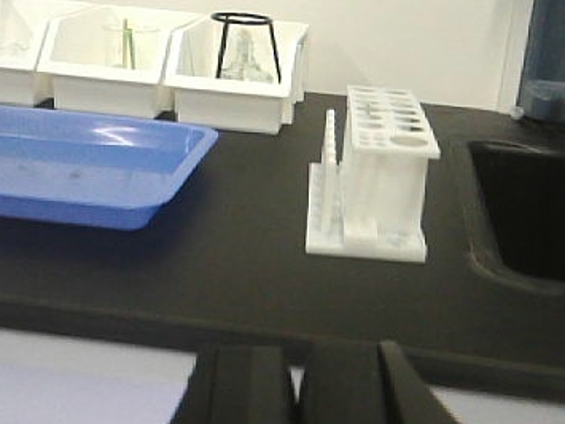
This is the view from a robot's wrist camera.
For this image, is pixel x=307, y=325 less than 1m away from the camera? (Y/N) Y
the camera and pixel x=53, y=394 more than 2m apart? (Y/N) N
Depth reading at pixel x=229, y=74? approximately 1.025m
what is distance between pixel x=307, y=325 and pixel x=53, y=394 approximately 0.598m
From the camera, how far is pixel x=382, y=160? approximately 0.638m
Not the pixel distance, the real one: how far is pixel x=382, y=160 from pixel x=2, y=341? approximately 0.317m
